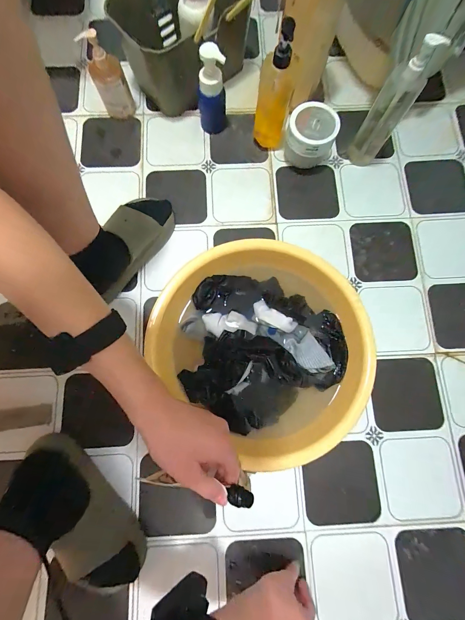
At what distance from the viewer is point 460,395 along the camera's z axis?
528 millimetres

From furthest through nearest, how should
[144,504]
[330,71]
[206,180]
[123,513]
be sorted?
[330,71]
[206,180]
[144,504]
[123,513]

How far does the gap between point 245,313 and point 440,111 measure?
26.92 inches

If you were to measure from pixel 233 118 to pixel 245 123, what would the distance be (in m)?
0.035

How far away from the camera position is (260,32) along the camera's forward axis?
0.789 m

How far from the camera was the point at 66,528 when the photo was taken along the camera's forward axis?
40.0cm

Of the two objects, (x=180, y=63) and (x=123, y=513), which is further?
(x=180, y=63)

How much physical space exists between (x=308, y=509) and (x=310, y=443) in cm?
19.9

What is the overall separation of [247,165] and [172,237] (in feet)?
0.811

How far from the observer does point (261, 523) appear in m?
0.483

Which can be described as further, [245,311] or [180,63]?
[180,63]

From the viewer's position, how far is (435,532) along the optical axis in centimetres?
48.1

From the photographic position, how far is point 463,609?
0.450 m

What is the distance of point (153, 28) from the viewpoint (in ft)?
2.302

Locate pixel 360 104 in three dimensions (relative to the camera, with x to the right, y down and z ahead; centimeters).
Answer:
(30.2, -48.5, 62.8)

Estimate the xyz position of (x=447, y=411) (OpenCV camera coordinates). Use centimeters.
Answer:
(42.2, 19.9, 52.4)

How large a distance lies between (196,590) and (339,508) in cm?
29.1

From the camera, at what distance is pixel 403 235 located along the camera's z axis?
58.6 centimetres

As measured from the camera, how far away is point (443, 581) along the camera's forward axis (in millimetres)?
463

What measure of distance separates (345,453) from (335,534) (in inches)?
5.24

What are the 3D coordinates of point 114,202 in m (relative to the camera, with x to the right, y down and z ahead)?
(-0.295, -0.270, 0.668)

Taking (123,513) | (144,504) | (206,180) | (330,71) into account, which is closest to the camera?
(123,513)
